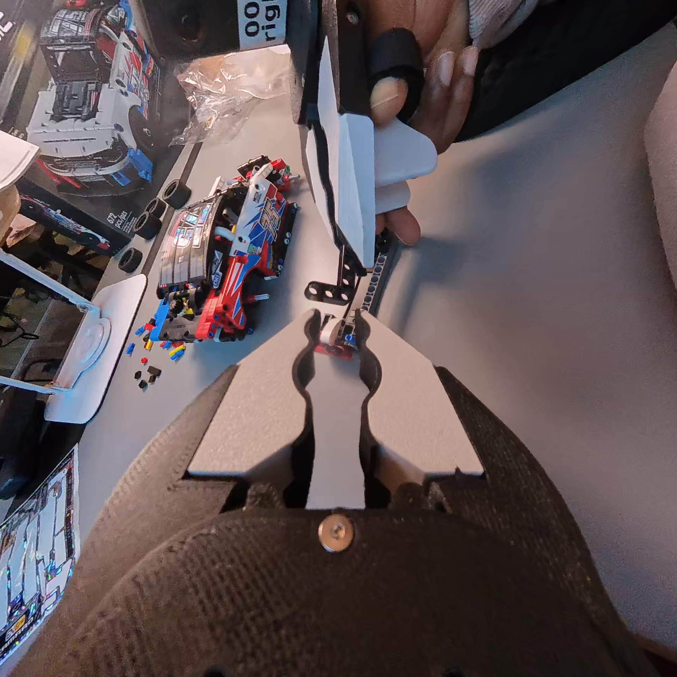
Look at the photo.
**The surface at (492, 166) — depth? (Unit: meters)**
The surface at (492, 166) sits about 0.217 meters away.

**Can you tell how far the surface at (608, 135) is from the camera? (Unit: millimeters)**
Its depth is about 184 millimeters.

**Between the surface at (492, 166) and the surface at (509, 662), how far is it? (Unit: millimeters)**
Somewhere around 268 millimeters.

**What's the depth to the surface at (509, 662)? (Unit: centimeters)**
I'd estimate 3.8 centimeters.

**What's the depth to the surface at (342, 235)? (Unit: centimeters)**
That's 14.3 centimeters.

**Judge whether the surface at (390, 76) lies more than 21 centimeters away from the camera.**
no

